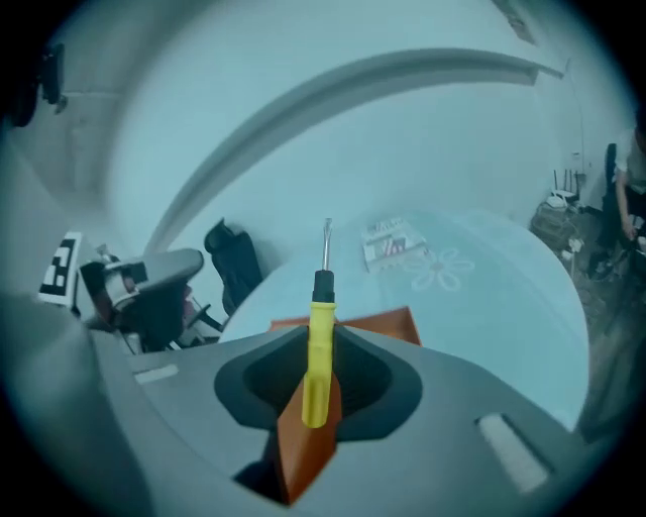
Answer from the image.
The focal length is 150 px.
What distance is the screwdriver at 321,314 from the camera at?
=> Approximately 10.4 cm.
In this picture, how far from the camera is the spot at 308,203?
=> Looks like 86.3 cm.
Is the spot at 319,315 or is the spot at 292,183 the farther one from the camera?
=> It's the spot at 292,183.
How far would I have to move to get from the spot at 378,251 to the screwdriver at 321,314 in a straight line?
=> Approximately 34.1 cm.
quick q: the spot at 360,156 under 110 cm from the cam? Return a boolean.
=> true
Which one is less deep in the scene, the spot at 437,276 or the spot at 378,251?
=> The spot at 437,276 is closer.
